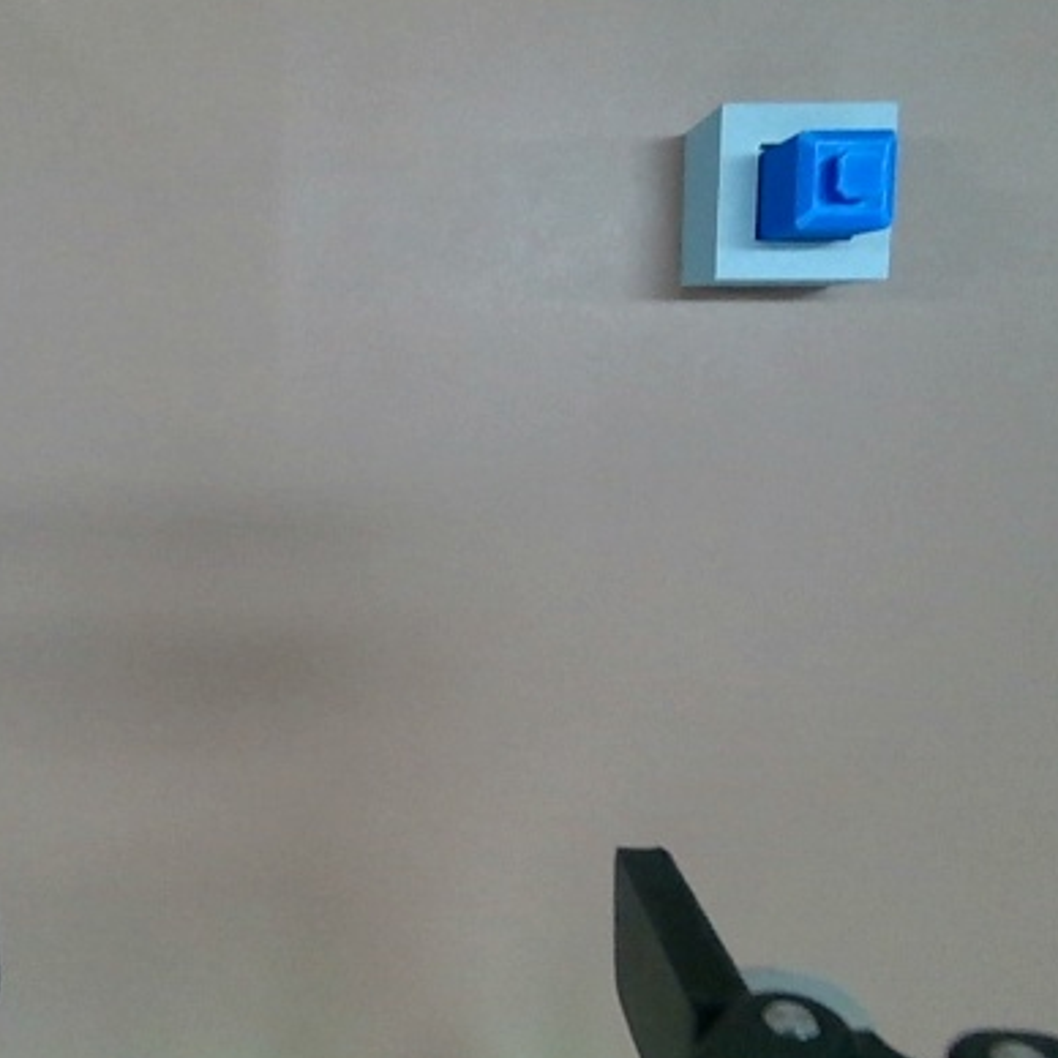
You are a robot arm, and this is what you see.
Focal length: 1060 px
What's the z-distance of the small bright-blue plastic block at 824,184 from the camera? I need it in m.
It's 0.504m away.

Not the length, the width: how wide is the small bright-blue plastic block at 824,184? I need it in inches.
Just about 2.5in.

